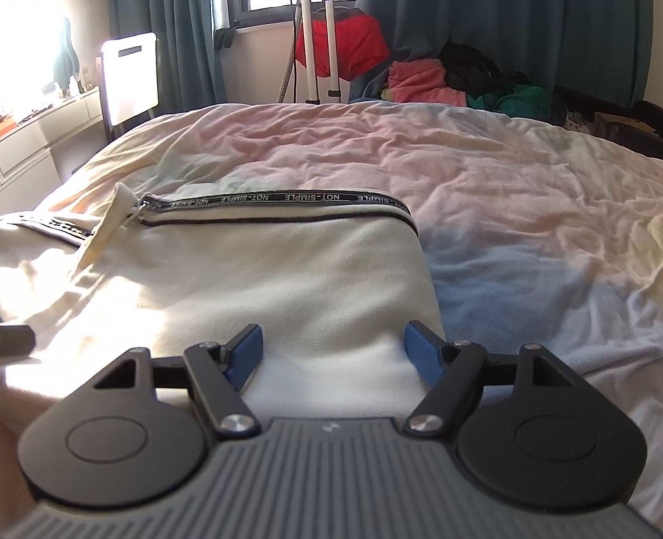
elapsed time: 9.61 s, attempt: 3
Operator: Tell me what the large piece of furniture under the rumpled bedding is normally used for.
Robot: Sleeping or resting on.
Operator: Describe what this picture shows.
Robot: A two-fingered gripper faces a pale garment with a lettered band lying on a bed with rumpled pastel bedding, with curtains and a pile of clothes in the background.
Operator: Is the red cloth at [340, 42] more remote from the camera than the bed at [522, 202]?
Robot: yes
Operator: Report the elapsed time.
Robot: 9.61 s
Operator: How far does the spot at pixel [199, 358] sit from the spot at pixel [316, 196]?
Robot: 15.8 centimetres
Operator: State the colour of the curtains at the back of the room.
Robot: The curtains are dark greyish blue.
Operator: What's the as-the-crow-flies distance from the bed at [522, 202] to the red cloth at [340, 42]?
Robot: 105.0 centimetres
